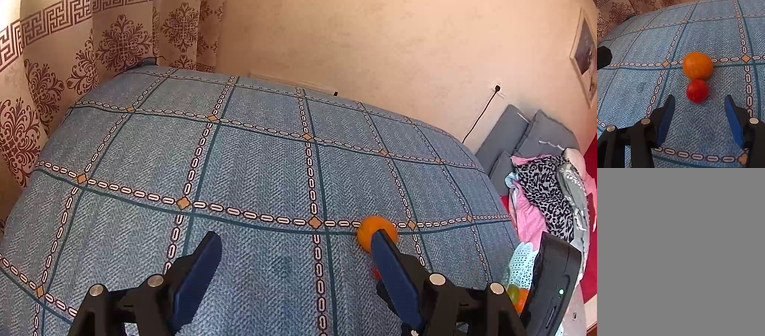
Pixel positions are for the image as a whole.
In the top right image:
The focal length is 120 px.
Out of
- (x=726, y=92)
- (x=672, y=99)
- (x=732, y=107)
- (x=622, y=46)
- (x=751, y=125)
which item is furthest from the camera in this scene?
(x=622, y=46)

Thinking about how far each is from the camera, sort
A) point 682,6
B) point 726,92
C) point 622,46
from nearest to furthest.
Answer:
point 726,92, point 622,46, point 682,6

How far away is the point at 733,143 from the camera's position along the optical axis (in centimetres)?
10.6

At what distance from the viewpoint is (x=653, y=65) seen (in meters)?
0.212

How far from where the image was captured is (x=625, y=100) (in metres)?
0.190

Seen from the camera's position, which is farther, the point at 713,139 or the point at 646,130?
the point at 713,139

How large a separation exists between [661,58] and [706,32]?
96 mm

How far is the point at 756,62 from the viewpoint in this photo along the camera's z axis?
0.463 feet

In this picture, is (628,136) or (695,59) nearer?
(628,136)

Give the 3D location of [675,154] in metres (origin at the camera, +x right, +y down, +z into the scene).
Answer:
(-0.008, 0.080, 0.122)

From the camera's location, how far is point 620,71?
0.232m

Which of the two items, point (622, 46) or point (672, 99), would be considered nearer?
point (672, 99)

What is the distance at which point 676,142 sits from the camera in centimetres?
12.9

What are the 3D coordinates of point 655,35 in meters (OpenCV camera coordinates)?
(-0.062, -0.109, 0.264)

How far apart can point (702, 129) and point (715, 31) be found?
171mm

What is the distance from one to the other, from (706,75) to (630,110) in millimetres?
126

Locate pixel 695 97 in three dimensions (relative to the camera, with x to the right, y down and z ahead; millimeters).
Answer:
(16, 15, 133)

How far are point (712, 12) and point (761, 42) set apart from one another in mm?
160

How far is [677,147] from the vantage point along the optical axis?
0.412 feet

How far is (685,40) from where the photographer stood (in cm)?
21.5

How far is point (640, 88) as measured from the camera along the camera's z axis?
19.3cm

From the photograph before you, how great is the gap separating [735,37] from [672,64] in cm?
11.4

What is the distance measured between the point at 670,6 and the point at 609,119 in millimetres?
402
